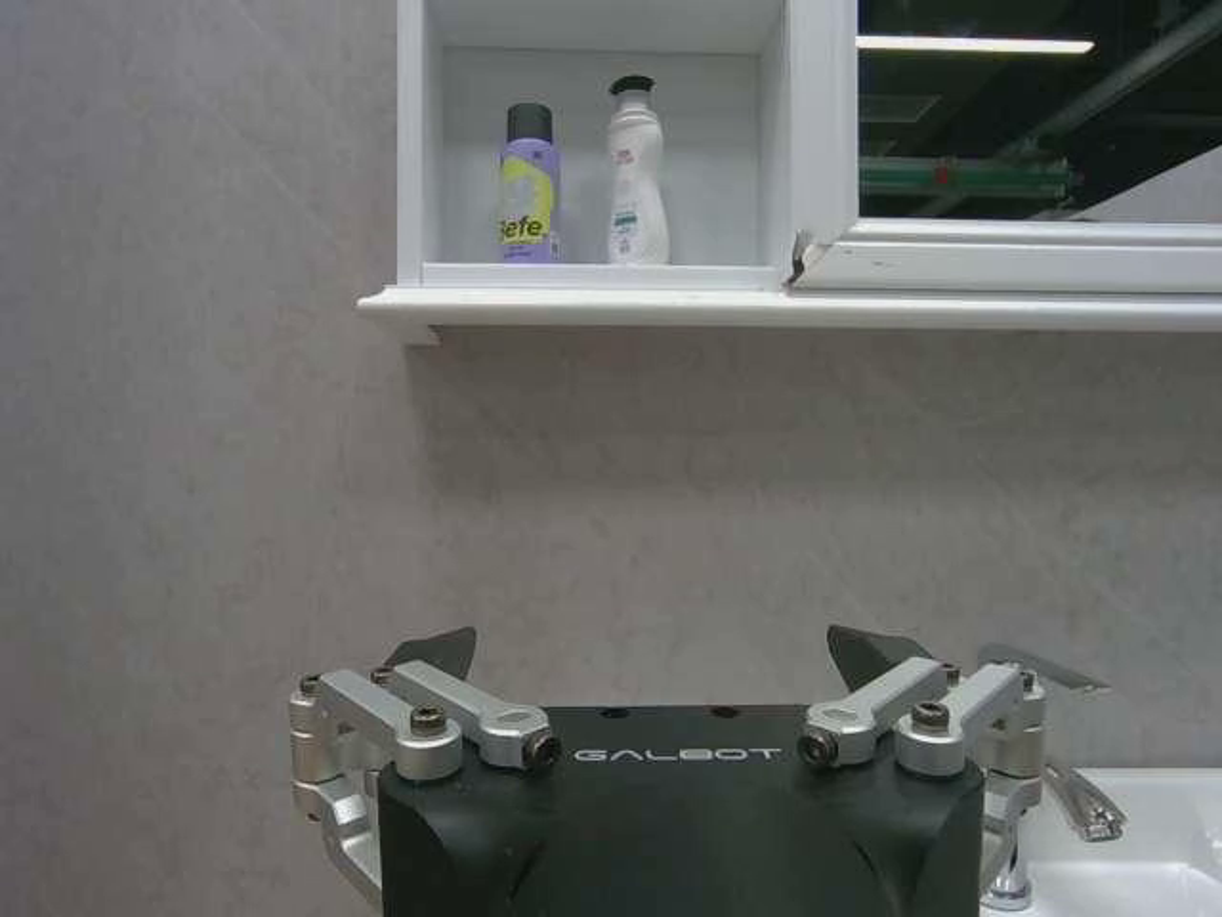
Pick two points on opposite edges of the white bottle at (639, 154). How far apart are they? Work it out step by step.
Actual size ≈ 13.9 cm
Edges: (639, 75), (639, 264)
Size in the image = 264 − 75 = 189 px
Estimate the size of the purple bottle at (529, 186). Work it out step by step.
Actual size ≈ 11.1 cm
Edges: (529, 104), (529, 262)
Size in the image = 262 − 104 = 158 px
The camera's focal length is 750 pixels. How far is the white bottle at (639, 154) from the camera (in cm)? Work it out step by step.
Distance from the camera = focal length × actual size / size in the image = 750 × 13.9 / 189 = 55.2 cm
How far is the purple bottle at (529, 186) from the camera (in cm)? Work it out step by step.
Distance from the camera = focal length × actual size / size in the image = 750 × 11.1 / 158 = 52.7 cm
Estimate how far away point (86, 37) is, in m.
0.617
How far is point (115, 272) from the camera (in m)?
0.617
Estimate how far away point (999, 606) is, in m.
0.645
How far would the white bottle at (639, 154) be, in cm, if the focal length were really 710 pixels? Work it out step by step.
Distance from the camera = focal length × actual size / size in the image = 710 × 13.9 / 189 = 52.2 cm
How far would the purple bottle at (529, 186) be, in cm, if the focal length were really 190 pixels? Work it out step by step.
Distance from the camera = focal length × actual size / size in the image = 190 × 11.1 / 158 = 13.3 cm
